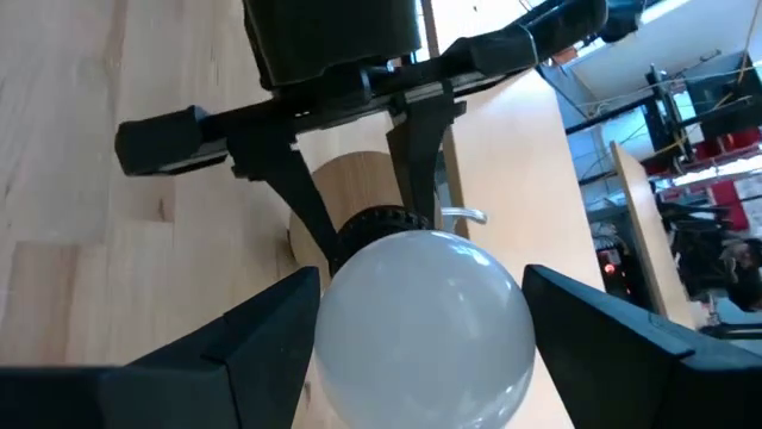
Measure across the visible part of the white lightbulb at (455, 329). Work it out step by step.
True size ≈ 5.3 cm
Edge pixels: (314, 329), (532, 329)
Size in the image = 532 - 314 = 218 px
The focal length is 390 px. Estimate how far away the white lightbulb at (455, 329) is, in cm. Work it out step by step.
Distance = focal length · true size / size in the image = 390 · 5.3 / 218 = 9.5 cm
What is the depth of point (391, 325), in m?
0.088
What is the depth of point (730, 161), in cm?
283.5
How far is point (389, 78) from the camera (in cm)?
17.1
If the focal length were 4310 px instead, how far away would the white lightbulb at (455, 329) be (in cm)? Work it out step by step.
Distance = focal length · true size / size in the image = 4310 · 5.3 / 218 = 104.8 cm
